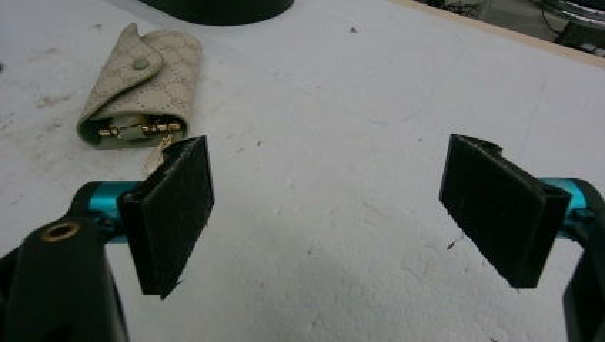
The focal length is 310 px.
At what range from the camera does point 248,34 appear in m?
0.292

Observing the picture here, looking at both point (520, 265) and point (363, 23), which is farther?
point (363, 23)

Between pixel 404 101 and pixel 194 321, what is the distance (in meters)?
0.197

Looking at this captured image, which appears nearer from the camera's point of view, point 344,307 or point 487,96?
point 344,307

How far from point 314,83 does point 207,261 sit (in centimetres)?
15.9

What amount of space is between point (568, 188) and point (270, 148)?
0.148m

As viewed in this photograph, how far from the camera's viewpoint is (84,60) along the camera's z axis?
0.838ft

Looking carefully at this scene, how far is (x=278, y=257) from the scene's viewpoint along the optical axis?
0.491 feet

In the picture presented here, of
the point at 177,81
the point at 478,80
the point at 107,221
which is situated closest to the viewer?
the point at 107,221

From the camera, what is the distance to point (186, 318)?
0.130 metres

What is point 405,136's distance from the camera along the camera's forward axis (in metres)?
0.208

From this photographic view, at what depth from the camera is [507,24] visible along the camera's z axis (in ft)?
5.728

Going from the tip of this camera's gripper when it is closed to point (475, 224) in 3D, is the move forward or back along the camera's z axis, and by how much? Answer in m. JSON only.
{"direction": "back", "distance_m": 0.020}

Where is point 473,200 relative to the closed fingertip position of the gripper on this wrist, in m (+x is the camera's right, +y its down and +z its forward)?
(0.043, 0.002, -0.019)

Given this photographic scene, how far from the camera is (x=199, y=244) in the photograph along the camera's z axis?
152 mm

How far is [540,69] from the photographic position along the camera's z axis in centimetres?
27.1

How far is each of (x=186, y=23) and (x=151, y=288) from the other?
300mm

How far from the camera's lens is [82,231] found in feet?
0.210

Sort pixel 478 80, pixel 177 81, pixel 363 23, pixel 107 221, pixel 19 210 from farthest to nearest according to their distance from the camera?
pixel 363 23
pixel 478 80
pixel 177 81
pixel 19 210
pixel 107 221

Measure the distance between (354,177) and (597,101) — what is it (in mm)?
217

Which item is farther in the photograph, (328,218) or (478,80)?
(478,80)

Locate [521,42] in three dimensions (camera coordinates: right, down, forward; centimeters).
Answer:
(21.7, -12.7, 30.4)

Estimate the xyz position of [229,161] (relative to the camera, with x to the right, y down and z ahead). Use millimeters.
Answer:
(-44, -5, 188)

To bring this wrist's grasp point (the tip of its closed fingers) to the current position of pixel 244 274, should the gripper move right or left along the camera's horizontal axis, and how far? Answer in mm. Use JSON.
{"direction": "left", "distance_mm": 35}

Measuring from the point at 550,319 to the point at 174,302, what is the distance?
164 mm

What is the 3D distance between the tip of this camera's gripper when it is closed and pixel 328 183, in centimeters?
6.8

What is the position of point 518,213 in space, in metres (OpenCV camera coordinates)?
(0.053, 0.010, 0.076)
